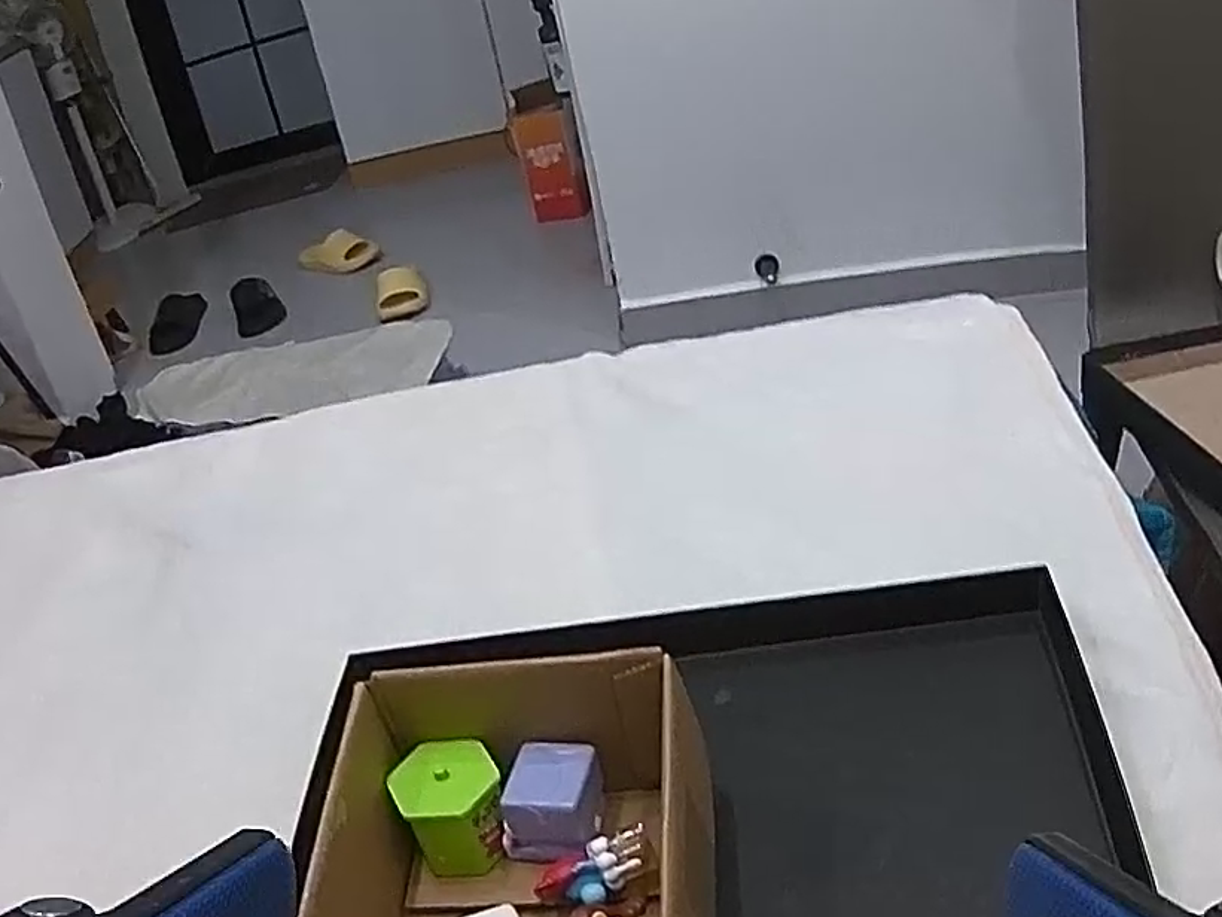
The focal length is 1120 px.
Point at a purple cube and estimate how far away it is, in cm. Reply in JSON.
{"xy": [552, 789], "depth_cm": 47.7}
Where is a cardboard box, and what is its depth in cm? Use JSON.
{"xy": [536, 131], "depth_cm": 213.2}
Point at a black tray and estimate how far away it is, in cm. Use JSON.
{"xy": [892, 736], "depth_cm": 52.5}
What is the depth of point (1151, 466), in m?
0.715
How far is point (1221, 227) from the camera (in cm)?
81.5
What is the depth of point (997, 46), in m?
1.475
